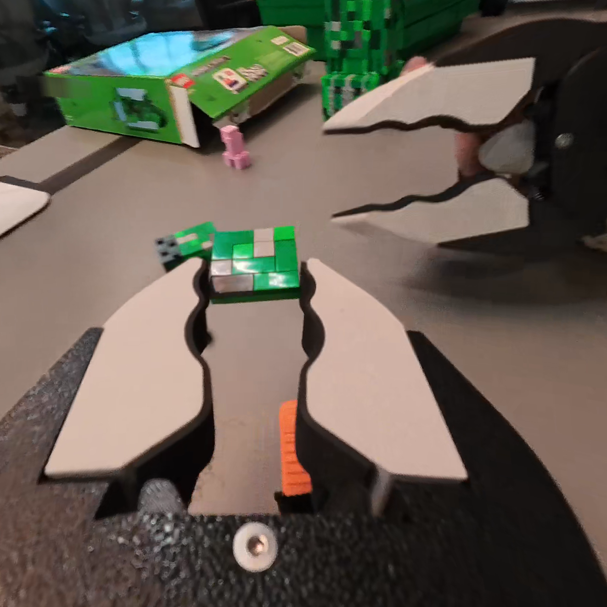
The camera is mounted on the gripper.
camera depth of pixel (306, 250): 11.1 in
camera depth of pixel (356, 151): 15.1 in
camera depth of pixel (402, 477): 2.6 in
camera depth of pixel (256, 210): 12.8 in
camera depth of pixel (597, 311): 9.1 in
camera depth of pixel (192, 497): 6.5 in
